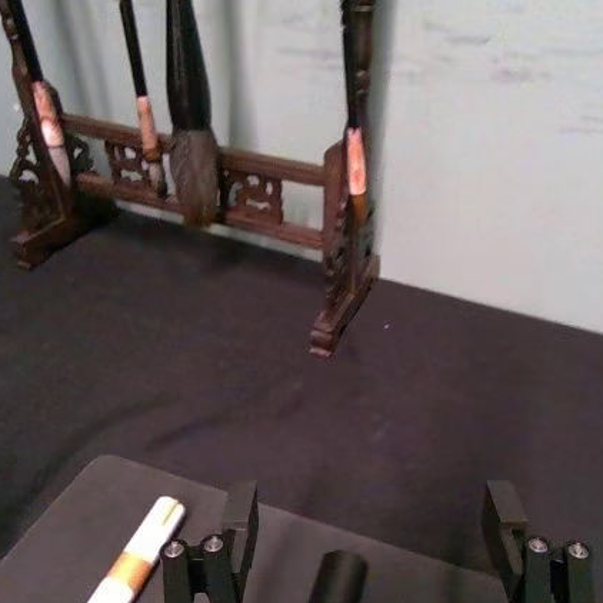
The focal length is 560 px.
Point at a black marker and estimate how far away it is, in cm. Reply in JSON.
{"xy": [339, 585], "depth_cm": 22.9}
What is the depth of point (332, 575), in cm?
23.3
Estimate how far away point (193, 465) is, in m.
0.298
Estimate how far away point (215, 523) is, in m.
0.270
